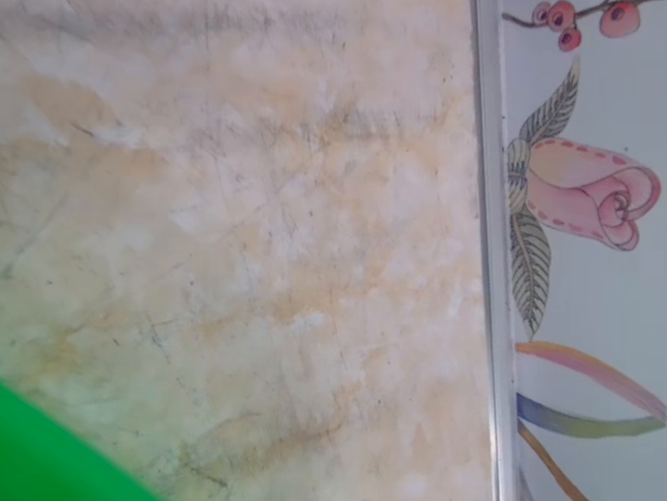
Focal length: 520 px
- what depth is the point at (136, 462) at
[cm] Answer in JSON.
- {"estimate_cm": 16.7}
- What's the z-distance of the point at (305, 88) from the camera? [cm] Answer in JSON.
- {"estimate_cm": 20.1}
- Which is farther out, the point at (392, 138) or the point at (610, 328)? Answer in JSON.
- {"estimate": "point at (610, 328)"}
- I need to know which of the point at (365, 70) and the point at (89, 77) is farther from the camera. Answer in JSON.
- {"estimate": "point at (365, 70)"}
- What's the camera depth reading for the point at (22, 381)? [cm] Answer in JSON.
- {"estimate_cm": 14.5}
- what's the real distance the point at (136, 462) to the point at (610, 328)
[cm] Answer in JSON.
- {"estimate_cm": 25.2}
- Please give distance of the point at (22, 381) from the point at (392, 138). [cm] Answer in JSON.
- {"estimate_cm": 16.4}
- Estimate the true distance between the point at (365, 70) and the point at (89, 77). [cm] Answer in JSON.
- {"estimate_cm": 10.9}
